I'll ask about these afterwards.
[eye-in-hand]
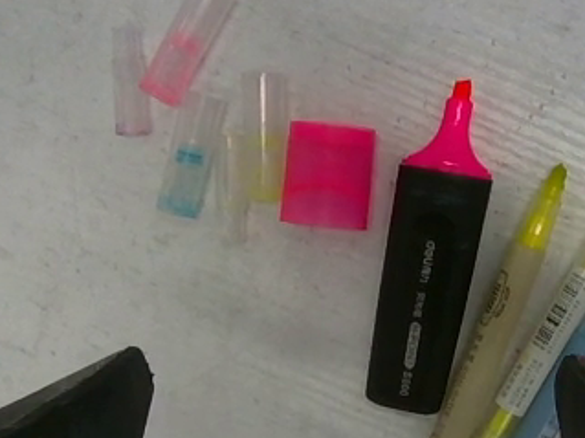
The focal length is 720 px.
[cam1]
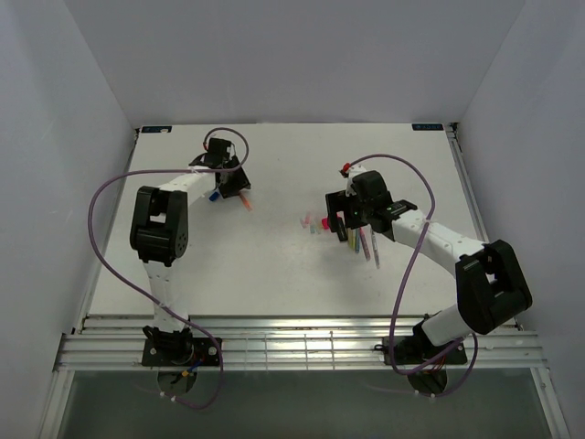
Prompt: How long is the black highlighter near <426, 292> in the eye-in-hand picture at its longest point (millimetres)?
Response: 99 millimeters.

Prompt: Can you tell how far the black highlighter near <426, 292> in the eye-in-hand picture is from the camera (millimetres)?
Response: 211 millimeters.

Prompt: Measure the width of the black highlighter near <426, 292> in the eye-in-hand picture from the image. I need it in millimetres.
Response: 26 millimeters.

